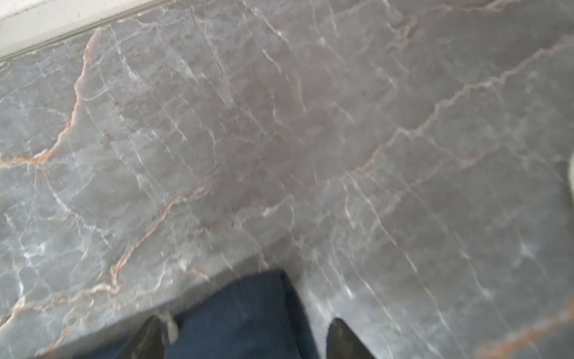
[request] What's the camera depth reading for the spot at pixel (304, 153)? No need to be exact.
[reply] 0.12 metres
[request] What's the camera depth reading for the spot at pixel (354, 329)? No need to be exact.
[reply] 0.12 metres
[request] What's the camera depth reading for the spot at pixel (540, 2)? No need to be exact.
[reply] 0.12 metres
